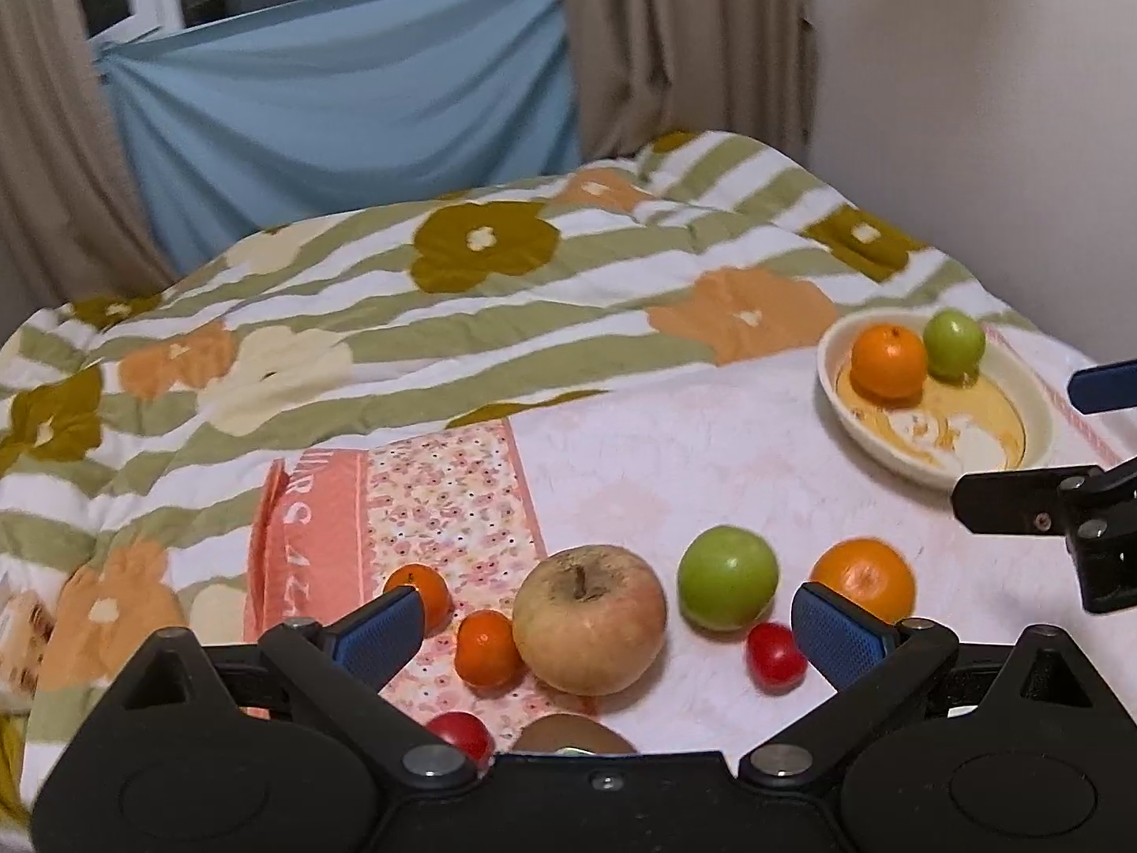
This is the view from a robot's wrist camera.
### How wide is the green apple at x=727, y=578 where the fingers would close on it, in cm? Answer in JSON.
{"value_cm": 5.1}

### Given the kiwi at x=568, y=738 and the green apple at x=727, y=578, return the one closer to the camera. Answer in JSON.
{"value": "kiwi"}

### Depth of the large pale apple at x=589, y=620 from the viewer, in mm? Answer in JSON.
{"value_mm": 245}

